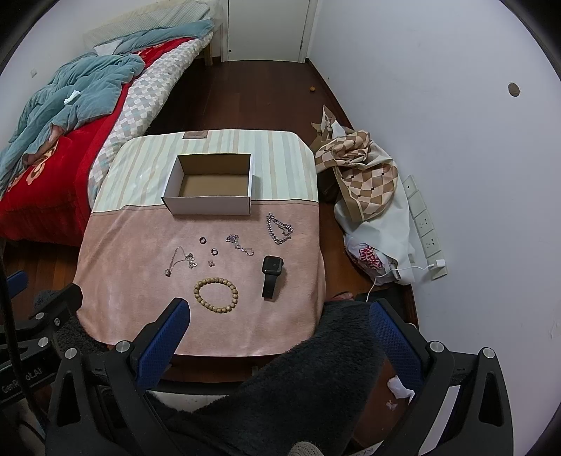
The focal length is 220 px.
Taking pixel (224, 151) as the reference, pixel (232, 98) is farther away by 86.1 cm.
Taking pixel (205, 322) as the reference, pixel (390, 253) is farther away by 36.4 cm.
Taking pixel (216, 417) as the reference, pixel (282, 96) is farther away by 120.4 cm.
